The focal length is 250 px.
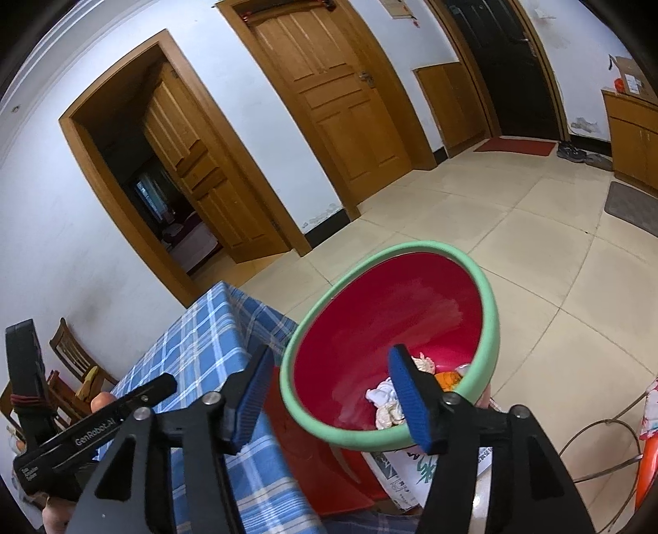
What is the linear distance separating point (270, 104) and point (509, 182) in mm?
1611

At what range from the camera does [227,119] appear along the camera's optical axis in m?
1.207

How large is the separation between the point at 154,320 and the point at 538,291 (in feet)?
7.228

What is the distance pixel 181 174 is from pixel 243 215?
74.4cm

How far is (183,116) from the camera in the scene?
1.318 metres

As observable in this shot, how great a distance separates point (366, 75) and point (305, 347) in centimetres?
220.6

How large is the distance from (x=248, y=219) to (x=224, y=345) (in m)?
1.744

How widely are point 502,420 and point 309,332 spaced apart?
287 millimetres

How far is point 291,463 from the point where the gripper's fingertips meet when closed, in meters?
0.143

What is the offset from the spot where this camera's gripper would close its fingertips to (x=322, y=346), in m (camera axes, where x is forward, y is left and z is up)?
(0.218, 0.011, -0.050)

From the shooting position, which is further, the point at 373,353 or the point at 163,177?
the point at 163,177

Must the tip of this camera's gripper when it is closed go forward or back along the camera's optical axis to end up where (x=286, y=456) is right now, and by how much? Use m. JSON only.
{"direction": "forward", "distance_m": 0.061}

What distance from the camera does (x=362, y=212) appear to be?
6.081 ft

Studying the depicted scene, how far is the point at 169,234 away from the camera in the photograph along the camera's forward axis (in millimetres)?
3376

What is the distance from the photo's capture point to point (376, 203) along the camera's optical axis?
72.55 inches

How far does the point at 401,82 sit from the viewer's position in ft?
4.820

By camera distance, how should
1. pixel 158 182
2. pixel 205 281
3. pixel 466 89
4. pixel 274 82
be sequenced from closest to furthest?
1. pixel 274 82
2. pixel 466 89
3. pixel 205 281
4. pixel 158 182

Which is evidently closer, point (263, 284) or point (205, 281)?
point (263, 284)

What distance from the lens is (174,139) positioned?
1.506 meters

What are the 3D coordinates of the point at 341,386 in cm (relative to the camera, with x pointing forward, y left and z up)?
(36.4, -1.8, -15.4)

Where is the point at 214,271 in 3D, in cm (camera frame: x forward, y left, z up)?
(267.9, 131.5, 15.7)

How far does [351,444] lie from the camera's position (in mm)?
174

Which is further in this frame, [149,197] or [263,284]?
[149,197]

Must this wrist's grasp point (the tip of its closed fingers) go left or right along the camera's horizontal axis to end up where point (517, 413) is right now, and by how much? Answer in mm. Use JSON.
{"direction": "right", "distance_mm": 67}

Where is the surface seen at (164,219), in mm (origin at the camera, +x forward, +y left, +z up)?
(3319, 2634, 1061)

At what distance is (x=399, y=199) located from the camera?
172.3 centimetres

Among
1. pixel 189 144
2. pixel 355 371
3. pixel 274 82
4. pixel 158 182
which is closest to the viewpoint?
pixel 355 371
